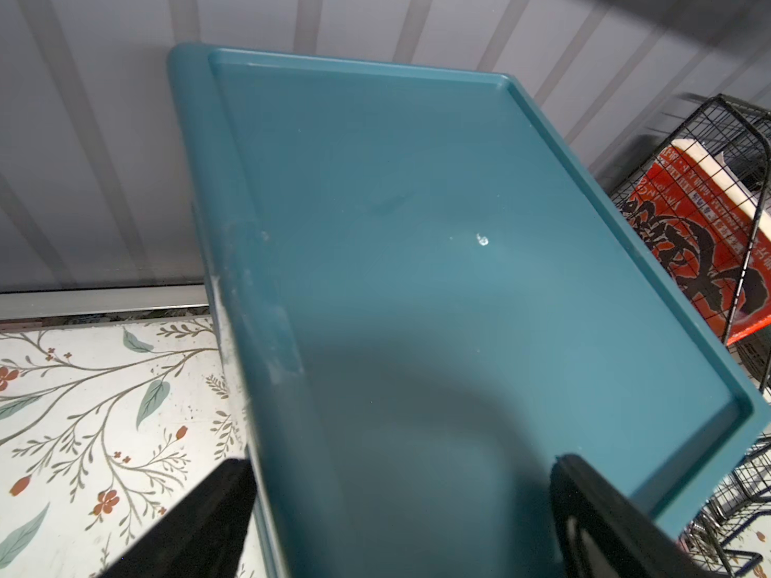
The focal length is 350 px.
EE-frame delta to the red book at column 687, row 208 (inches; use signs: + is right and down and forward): (9.7, 0.0, 8.8)
